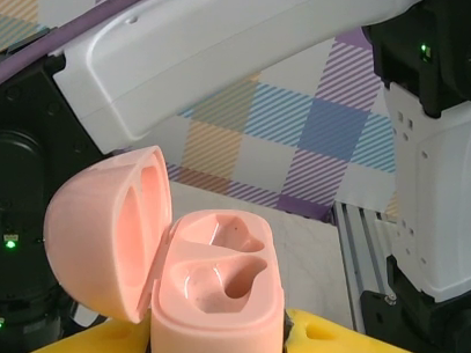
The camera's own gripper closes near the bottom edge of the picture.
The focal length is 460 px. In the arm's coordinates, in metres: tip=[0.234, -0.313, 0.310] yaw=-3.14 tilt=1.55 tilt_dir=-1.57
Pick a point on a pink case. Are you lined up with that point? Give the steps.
Pink case: pixel (212, 331)
Spot straight below the gripper: (218, 336)
Offset right in the picture ≈ -0.006 m
Offset up in the picture ≈ -0.023 m
Picture right, in the arm's axes = (cos(yaw), sin(yaw)) = (cos(-3.14), sin(-3.14)) = (-1.000, -0.002)
Picture up, in the arm's axes = (-sin(yaw), cos(yaw)) = (0.002, -1.000)
Move = offset right × picture right + offset up × picture up = -0.006 × (-1.000, -0.002) + (-0.023) × (0.002, -1.000) = (0.006, 0.023) m
New position = tip + move = (0.234, -0.313) + (0.006, 0.023) = (0.240, -0.290) m
Length of the move = √(0.006² + 0.023²) = 0.024 m
Lined up (within 0.02 m)? 0.024 ≥ 0.02, so no
